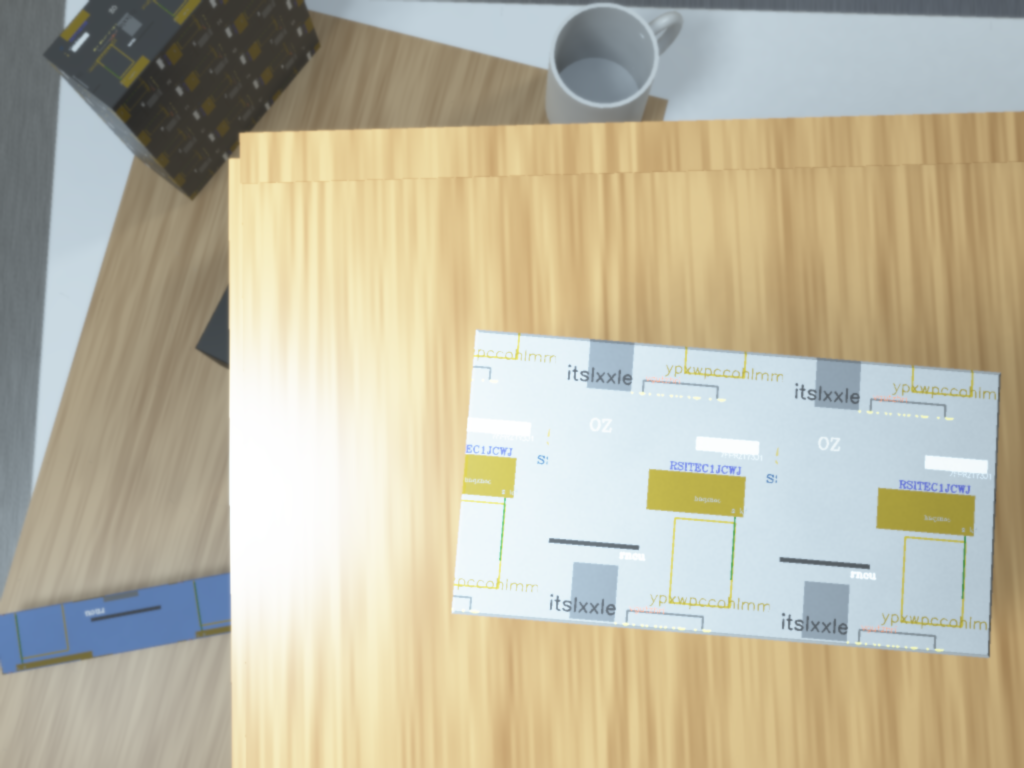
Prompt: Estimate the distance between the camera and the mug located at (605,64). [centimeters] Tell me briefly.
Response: Roughly 107.7 cm.

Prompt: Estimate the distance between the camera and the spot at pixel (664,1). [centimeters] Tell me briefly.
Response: Roughly 192.2 cm.

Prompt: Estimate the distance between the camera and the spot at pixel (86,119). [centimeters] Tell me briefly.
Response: Roughly 107.5 cm.

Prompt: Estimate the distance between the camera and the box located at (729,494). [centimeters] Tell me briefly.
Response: Roughly 34.1 cm.

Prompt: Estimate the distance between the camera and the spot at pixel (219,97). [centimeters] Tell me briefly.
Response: Roughly 97.6 cm.

